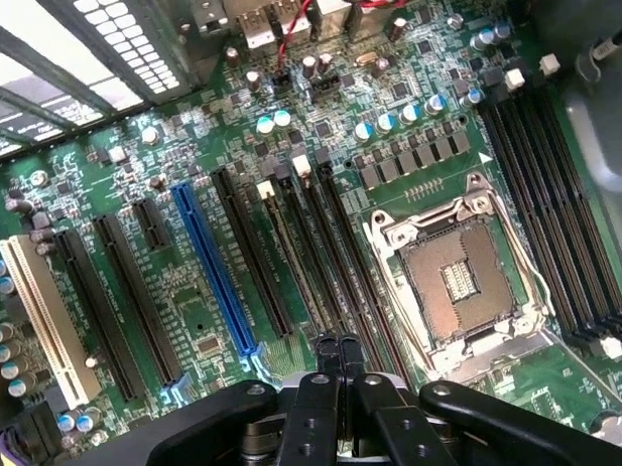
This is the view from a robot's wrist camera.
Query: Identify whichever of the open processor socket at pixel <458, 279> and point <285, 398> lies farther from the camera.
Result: It's the open processor socket at pixel <458, 279>.
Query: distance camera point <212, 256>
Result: I'd estimate 19.2 cm.
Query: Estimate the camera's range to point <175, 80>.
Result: 18.1 cm or so.
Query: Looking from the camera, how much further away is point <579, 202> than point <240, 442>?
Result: Just about 11.8 cm.
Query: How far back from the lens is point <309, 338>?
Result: Estimated at 20.7 cm.
